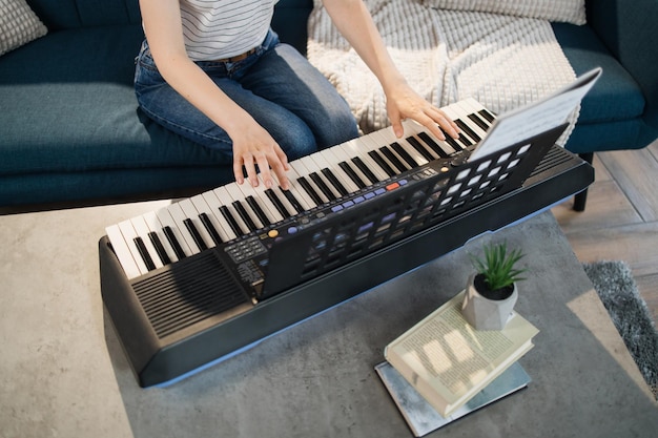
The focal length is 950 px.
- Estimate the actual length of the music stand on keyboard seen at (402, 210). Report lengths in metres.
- 0.566 m
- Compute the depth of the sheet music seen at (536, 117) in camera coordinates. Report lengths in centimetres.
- 148.8 cm
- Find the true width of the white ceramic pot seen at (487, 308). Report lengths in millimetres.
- 82 mm
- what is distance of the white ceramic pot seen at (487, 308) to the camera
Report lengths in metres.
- 1.615 m
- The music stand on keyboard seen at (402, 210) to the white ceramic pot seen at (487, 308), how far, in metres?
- 0.227 m
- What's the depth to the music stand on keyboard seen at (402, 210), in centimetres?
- 157.1 cm
